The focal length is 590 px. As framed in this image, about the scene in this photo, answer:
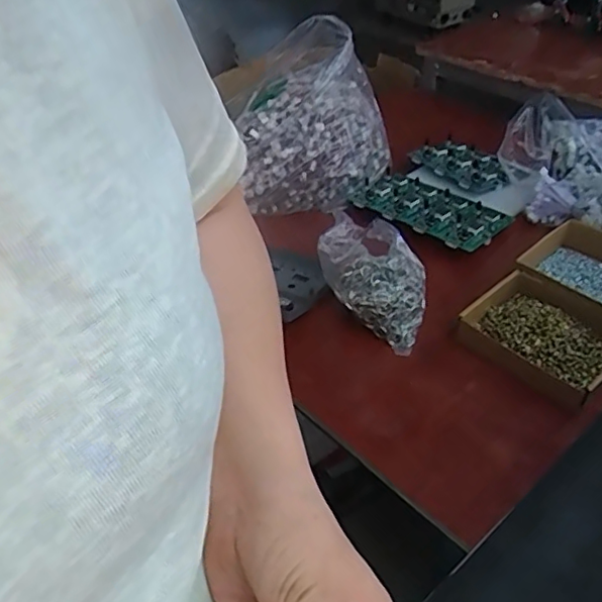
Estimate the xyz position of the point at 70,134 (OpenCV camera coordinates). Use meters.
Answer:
(-0.066, -0.047, 0.177)

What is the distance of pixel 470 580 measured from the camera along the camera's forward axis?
455 mm

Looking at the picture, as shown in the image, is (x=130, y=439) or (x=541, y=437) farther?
(x=541, y=437)

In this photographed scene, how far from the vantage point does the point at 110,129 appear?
186 mm

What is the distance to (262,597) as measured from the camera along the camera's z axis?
9.12 inches

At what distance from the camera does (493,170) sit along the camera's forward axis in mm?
980

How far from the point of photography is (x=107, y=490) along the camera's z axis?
173mm

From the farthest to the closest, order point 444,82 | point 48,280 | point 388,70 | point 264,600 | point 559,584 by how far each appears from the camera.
point 388,70 → point 444,82 → point 559,584 → point 264,600 → point 48,280

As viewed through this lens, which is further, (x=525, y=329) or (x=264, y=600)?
(x=525, y=329)

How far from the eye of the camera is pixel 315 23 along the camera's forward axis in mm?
900

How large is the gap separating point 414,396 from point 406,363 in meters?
0.051

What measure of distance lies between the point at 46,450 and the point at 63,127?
9.1 cm

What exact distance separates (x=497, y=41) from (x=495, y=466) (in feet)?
3.678

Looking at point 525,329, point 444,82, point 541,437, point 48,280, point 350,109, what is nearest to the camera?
point 48,280

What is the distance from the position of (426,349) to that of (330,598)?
1.685 ft

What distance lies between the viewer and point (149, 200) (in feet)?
0.632

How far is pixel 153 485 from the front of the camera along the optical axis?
184mm

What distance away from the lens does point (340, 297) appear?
74.4cm

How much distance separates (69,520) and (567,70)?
133.5 centimetres

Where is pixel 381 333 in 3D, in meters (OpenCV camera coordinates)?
(0.101, 0.041, 0.737)

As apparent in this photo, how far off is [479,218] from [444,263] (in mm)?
108

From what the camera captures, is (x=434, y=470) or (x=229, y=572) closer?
(x=229, y=572)

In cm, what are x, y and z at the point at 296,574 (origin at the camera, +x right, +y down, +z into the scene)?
(-0.2, 10.7, 22.7)
